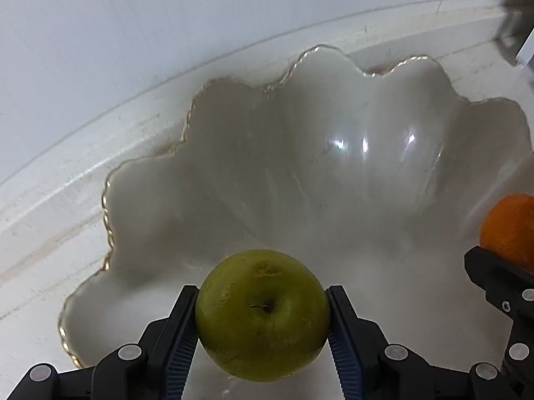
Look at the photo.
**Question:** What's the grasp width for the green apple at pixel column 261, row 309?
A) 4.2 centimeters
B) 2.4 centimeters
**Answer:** A

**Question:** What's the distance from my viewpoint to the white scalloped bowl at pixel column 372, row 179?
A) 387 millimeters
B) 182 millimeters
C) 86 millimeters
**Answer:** B

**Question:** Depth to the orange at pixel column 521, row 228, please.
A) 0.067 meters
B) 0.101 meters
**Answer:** B

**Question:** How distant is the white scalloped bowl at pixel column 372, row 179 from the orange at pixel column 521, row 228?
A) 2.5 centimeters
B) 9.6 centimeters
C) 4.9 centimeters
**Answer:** B

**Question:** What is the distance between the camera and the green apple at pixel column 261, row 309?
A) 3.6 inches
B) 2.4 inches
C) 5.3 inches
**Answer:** A

